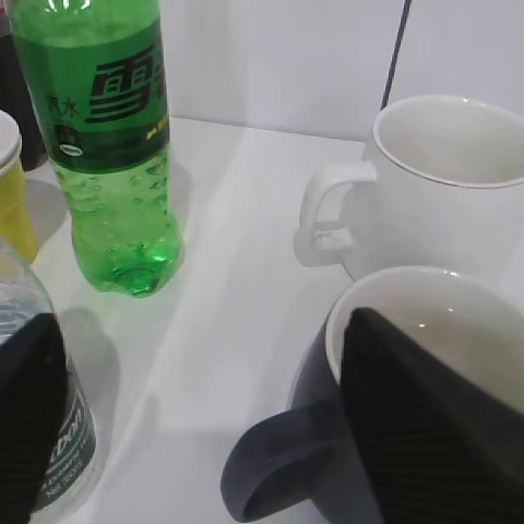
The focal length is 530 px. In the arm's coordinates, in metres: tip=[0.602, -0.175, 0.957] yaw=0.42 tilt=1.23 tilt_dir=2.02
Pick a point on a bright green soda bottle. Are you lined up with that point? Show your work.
Bright green soda bottle: pixel (91, 54)
Spot straight below the gripper: (223, 504)
Gap right in the image ≈ -0.039 m
Gap up in the image ≈ 0.121 m
Image right, in the arm's axes = (cos(yaw), sin(yaw)) = (cos(0.42), sin(0.42)) = (0.913, 0.408)
Image up, in the arm's axes = (-sin(yaw), cos(yaw)) = (-0.408, 0.913)
Move = gap right × image right + gap up × image up = -0.039 × (0.913, 0.408) + 0.121 × (-0.408, 0.913) = (-0.085, 0.095) m
New position = tip + move = (0.602, -0.175) + (-0.085, 0.095) = (0.517, -0.080) m
Length of the move = √((-0.085)² + 0.095²) = 0.127 m
Lined up (within 0.02 m)? 0.127 ≥ 0.02, so no
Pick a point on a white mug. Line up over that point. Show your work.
White mug: pixel (442, 193)
Spot straight below the gripper: (223, 504)
Gap right in the image ≈ 0.103 m
Gap up in the image ≈ 0.114 m
Image right, in the arm's axes = (cos(yaw), sin(yaw)) = (cos(0.42), sin(0.42)) = (0.913, 0.408)
Image up, in the arm's axes = (-sin(yaw), cos(yaw)) = (-0.408, 0.913)
Move = gap right × image right + gap up × image up = 0.103 × (0.913, 0.408) + 0.114 × (-0.408, 0.913) = (0.048, 0.146) m
New position = tip + move = (0.602, -0.175) + (0.048, 0.146) = (0.650, -0.029) m
Length of the move = √(0.048² + 0.146²) = 0.154 m
Already lined up (within 0.02 m)? 0.154 ≥ 0.02, so no
